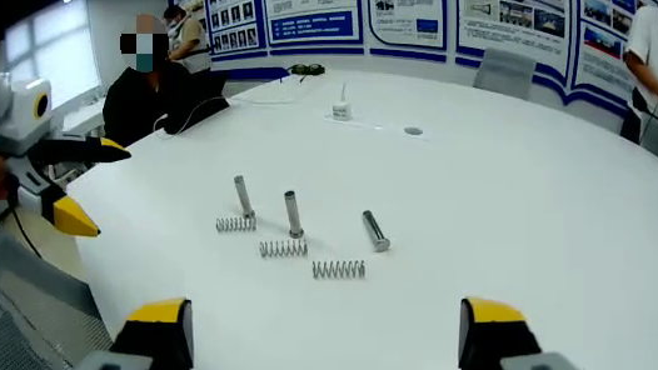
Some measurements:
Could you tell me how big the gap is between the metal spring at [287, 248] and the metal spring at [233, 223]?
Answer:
around 0.035 metres
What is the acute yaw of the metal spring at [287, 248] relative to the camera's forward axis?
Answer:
around 90 degrees
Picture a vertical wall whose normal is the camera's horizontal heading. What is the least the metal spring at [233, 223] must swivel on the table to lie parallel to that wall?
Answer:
around 2 degrees
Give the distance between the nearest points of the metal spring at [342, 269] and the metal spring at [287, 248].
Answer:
around 0.017 metres
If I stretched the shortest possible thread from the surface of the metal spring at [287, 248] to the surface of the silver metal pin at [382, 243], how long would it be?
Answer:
around 0.071 metres
